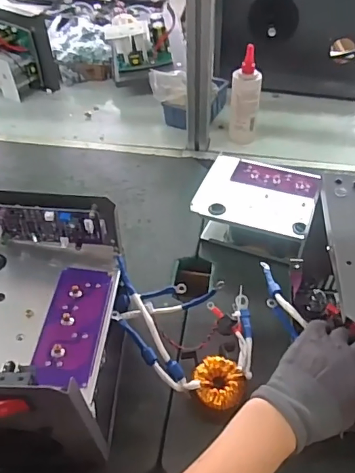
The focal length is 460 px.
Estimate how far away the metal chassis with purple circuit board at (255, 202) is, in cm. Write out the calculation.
Opposite edges: (195, 193), (312, 221)
Actual span ≈ 18.5 cm
Span in the image = √((312 − 195)² + (221 − 193)²) = 120 px
Depth = focal length × actual span / span in the image = 460 × 18.5 / 120 = 70.9 cm
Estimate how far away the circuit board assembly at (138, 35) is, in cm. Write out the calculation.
Opposite edges: (103, 27), (173, 27)
Actual span ≈ 15.2 cm
Span in the image = 173 − 103 = 70 px
Depth = focal length × actual span / span in the image = 460 × 15.2 / 70 = 99.9 cm
